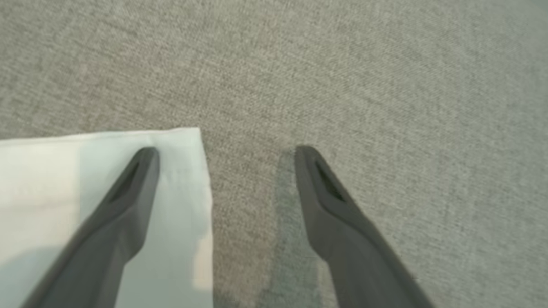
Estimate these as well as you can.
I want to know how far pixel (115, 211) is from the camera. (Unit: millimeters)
75 millimeters

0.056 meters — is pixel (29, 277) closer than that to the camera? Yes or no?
no

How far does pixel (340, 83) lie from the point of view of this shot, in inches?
5 inches

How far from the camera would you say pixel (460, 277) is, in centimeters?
14 centimeters

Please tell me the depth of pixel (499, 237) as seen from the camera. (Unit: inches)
6 inches

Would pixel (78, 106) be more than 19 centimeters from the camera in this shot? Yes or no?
no

